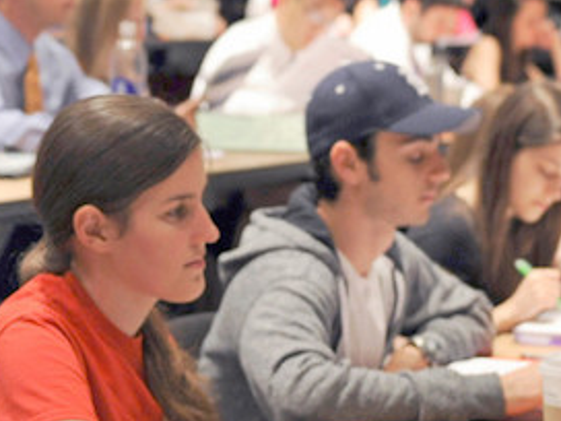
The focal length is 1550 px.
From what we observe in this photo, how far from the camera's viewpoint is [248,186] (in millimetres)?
3922

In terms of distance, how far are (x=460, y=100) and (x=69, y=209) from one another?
407cm

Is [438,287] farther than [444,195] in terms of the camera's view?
No

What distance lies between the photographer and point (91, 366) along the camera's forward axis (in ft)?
5.86

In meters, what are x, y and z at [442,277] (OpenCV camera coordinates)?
(0.28, 0.12, 2.73)

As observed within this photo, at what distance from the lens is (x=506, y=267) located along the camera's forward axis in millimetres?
3293

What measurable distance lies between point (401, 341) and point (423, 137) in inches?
13.6

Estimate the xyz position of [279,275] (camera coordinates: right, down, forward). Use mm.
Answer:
(-2, 94, 2243)

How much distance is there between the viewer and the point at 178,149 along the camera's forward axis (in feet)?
6.10

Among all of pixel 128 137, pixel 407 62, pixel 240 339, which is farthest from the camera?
pixel 407 62

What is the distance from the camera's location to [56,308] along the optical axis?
1787 mm

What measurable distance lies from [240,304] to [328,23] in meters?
4.02

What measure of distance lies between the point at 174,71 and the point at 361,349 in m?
4.27

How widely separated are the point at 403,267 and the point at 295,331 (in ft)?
1.75

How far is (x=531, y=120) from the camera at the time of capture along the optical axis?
324 cm

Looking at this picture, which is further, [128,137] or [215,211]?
[215,211]

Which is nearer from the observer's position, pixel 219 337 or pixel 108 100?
pixel 108 100

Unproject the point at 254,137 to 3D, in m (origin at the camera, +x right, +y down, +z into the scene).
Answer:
(-0.07, -0.20, 4.29)

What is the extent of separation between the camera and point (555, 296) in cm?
289

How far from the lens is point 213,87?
5693mm

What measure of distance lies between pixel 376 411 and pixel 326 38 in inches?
139

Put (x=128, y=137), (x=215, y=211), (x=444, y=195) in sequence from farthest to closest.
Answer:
1. (x=215, y=211)
2. (x=444, y=195)
3. (x=128, y=137)

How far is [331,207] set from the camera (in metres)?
2.46
